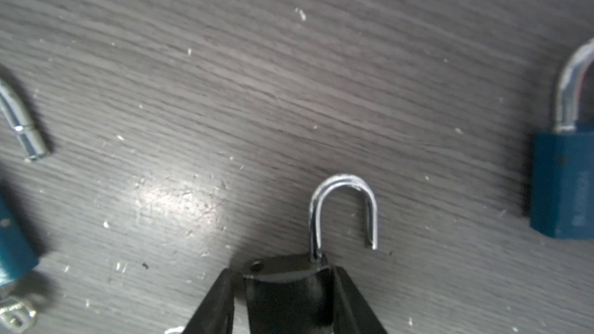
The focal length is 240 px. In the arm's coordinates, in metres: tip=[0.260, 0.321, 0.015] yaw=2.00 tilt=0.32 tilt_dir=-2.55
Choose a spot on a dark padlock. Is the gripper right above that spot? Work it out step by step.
Dark padlock: pixel (288, 283)
Going straight down, the gripper lands at: (280, 280)
Gap right in the picture ≈ 0.003 m
Gap up in the picture ≈ 0.006 m
Picture right, in the arm's axes = (cos(yaw), sin(yaw)) = (cos(2.00), sin(2.00)) = (-0.416, 0.909)
Picture up, in the arm's axes = (-sin(yaw), cos(yaw)) = (-0.909, -0.416)
Move = gap right × picture right + gap up × picture up = 0.003 × (-0.416, 0.909) + 0.006 × (-0.909, -0.416) = (-0.007, 0.000) m
Goal = tip + move = (0.260, 0.321) + (-0.007, 0.000) = (0.253, 0.321) m
Length of the move = √((-0.007)² + 0.000²) = 0.007 m
Lined up (within 0.02 m)? 0.007 < 0.02, so yes
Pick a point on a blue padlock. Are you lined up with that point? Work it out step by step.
Blue padlock: pixel (565, 190)
Going straight down, the gripper lands at: (280, 280)
Gap right in the picture ≈ 0.094 m
Gap up in the picture ≈ 0.039 m
Picture right, in the arm's axes = (cos(yaw), sin(yaw)) = (cos(2.00), sin(2.00)) = (-0.416, 0.909)
Picture up, in the arm's axes = (-sin(yaw), cos(yaw)) = (-0.909, -0.416)
Move = gap right × picture right + gap up × picture up = 0.094 × (-0.416, 0.909) + 0.039 × (-0.909, -0.416) = (-0.075, 0.069) m
Goal = tip + move = (0.260, 0.321) + (-0.075, 0.069) = (0.185, 0.390) m
Length of the move = √((-0.075)² + 0.069²) = 0.102 m
Lined up (within 0.02 m)? 0.102 ≥ 0.02, so no
